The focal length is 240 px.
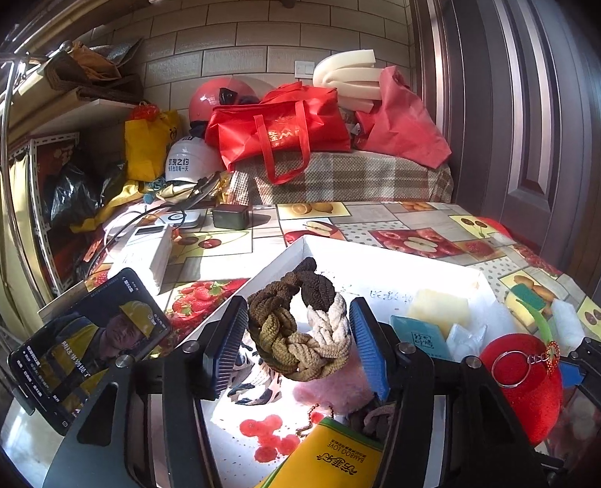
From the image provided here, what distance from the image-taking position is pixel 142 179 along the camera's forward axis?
2.182ft

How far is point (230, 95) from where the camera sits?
0.623m

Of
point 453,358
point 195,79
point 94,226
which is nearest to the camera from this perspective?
point 453,358

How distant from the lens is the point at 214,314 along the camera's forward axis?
174mm

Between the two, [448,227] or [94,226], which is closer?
[448,227]

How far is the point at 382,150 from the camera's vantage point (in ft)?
2.249

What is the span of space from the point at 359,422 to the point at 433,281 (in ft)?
0.664

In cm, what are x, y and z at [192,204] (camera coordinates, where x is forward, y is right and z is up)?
(62.8, -30.9, 11.4)

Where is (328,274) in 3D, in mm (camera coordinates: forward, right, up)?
(302, 36, -39)

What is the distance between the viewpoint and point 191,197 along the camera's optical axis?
64.5cm

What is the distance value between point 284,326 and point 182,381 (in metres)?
0.061

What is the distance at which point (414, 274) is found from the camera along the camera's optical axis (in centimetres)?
26.5

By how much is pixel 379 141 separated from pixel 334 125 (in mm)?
167

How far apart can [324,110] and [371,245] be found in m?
0.432

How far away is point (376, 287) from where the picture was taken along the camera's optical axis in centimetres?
27.7

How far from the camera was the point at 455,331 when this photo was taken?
0.158 meters

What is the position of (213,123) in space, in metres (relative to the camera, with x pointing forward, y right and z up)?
(0.582, -0.245, 0.345)

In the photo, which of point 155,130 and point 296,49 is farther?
point 296,49

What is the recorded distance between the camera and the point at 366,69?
0.592 metres

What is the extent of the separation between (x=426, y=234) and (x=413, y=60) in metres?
0.977

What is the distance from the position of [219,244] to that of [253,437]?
1.024 ft

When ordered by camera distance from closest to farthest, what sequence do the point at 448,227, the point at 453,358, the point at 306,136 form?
1. the point at 453,358
2. the point at 448,227
3. the point at 306,136

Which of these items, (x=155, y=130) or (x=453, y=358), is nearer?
(x=453, y=358)
